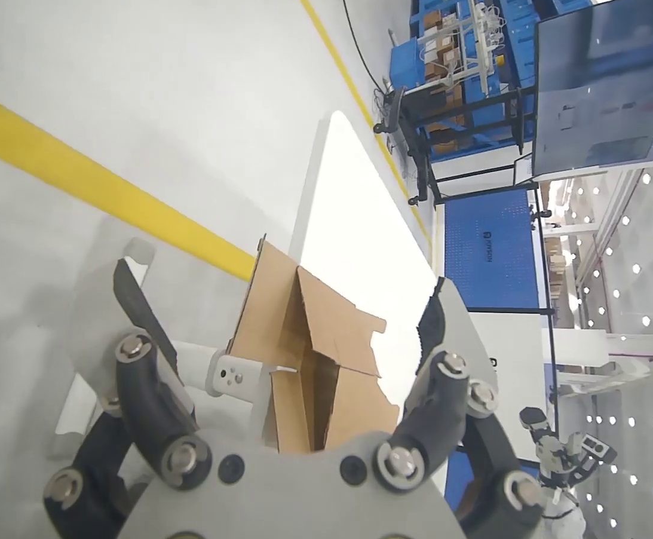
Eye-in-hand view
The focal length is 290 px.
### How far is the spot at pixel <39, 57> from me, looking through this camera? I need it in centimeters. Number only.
48.6

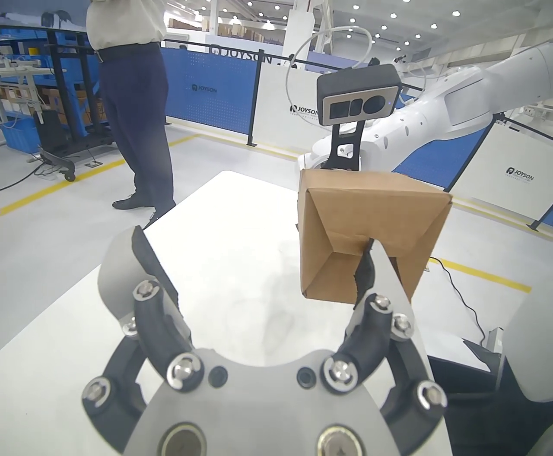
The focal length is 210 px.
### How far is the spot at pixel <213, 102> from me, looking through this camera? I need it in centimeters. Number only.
297.9

